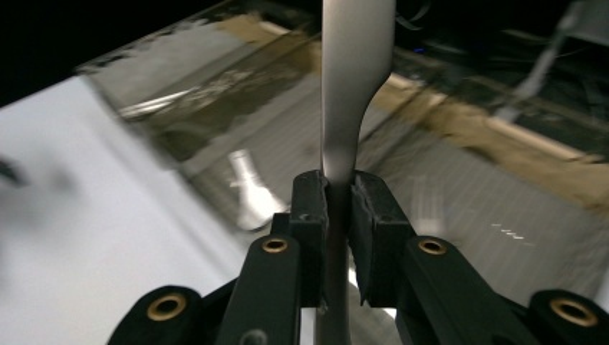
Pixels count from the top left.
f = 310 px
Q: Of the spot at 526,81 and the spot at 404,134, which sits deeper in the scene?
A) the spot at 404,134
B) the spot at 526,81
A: B
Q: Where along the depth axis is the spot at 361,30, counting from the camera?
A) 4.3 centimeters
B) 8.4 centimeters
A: B
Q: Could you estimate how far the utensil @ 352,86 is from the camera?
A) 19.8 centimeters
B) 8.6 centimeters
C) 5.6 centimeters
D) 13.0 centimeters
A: B
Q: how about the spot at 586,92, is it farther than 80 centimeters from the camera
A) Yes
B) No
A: A
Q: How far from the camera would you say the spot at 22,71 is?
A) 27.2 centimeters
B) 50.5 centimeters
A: B
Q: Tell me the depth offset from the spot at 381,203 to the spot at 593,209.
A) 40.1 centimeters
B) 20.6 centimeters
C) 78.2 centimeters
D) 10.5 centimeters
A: B
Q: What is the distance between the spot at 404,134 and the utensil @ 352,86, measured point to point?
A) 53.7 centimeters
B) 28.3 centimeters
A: B
